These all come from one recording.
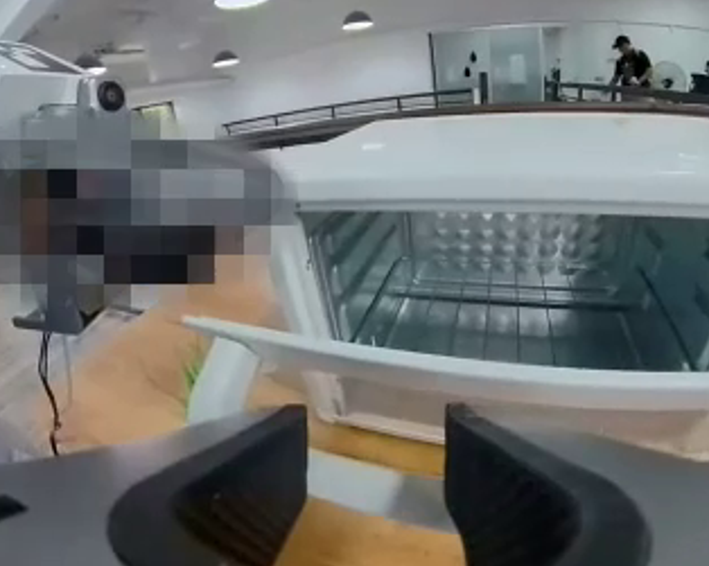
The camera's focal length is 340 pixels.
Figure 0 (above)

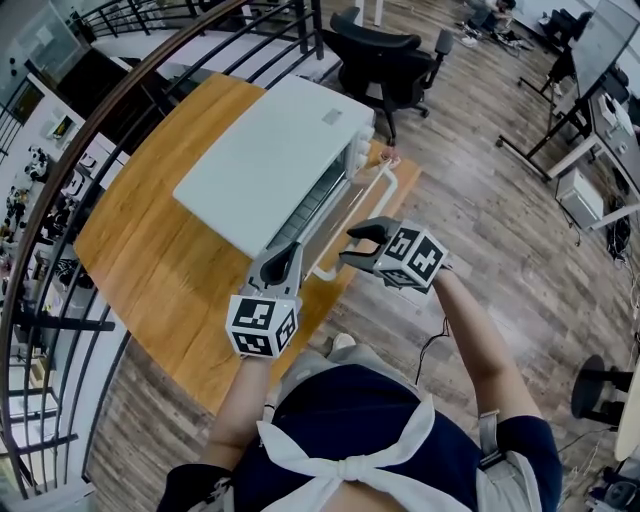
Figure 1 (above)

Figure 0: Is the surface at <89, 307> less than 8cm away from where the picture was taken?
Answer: No.
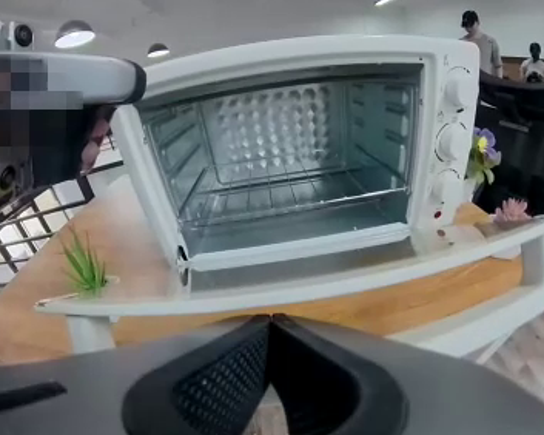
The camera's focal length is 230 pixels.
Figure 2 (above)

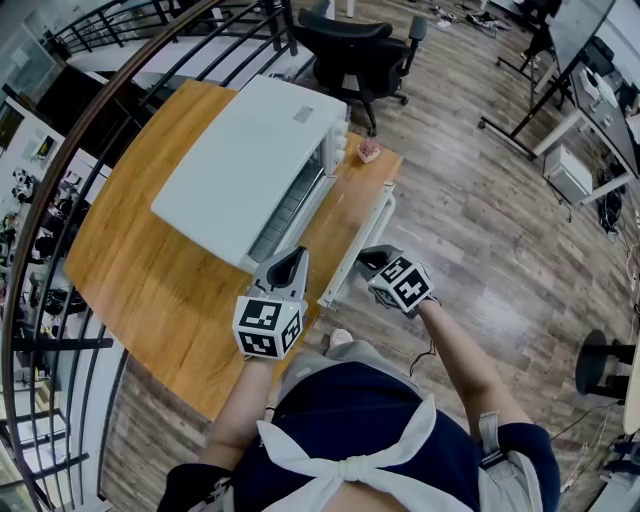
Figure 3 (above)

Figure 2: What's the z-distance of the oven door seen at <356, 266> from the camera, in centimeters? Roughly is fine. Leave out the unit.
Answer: 28
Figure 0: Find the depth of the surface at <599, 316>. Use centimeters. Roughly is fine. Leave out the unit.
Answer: 38
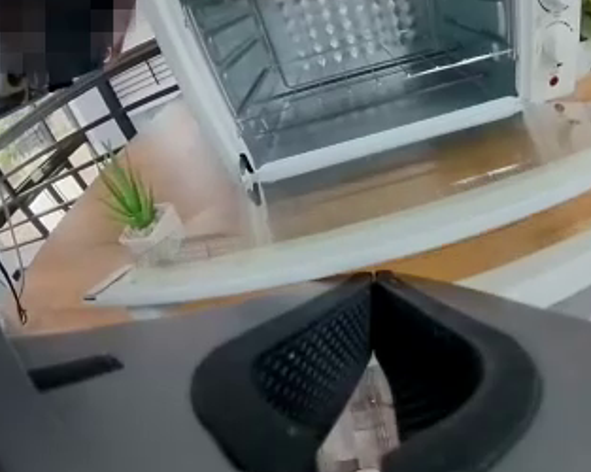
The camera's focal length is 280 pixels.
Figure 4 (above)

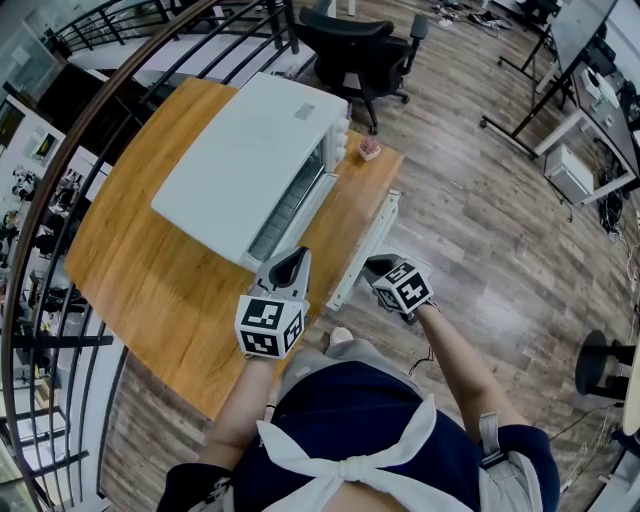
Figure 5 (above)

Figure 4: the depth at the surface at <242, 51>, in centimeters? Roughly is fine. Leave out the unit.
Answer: 32
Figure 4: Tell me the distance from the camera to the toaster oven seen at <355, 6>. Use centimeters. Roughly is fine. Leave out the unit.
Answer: 35
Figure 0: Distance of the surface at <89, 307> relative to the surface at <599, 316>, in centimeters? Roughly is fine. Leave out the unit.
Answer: 51
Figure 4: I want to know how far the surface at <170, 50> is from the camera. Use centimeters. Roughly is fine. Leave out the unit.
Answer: 22
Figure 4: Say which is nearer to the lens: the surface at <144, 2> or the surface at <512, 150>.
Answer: surface at <144, 2>
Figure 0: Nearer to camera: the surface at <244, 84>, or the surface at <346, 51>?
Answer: surface at <346, 51>
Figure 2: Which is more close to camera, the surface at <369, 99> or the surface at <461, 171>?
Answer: surface at <461, 171>
